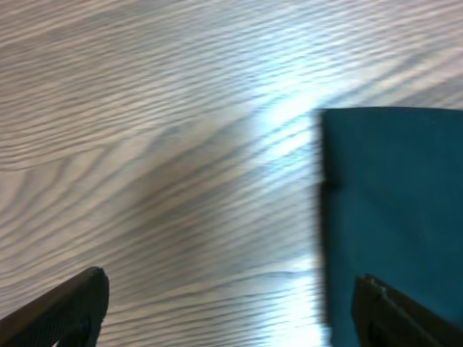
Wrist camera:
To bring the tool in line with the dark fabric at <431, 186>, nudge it right.
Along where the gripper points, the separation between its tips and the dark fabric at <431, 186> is 129mm.
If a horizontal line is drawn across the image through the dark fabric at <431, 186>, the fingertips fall below it.
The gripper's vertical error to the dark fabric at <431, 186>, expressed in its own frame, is 35mm down.
